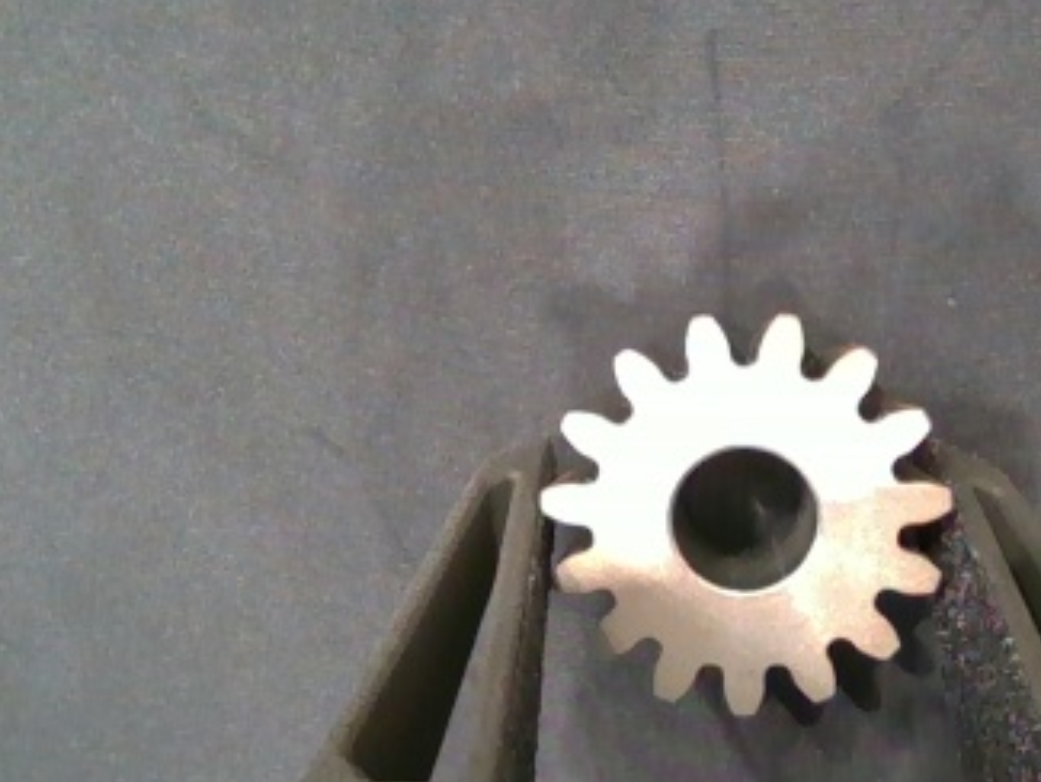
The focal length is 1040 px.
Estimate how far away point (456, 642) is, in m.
0.097
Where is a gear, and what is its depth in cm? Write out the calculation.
Position in the image: (706, 572)
Opposite edges: (620, 356), (873, 654)
Apparent size = √((873 - 620)² + (654 - 356)²) = 391 px
Physical size ≈ 4.0 cm
Distance from the camera = focal length × physical size / apparent size = 1040 × 4.0 / 391 = 10.6 cm
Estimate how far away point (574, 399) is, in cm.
13.0
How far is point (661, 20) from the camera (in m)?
0.122
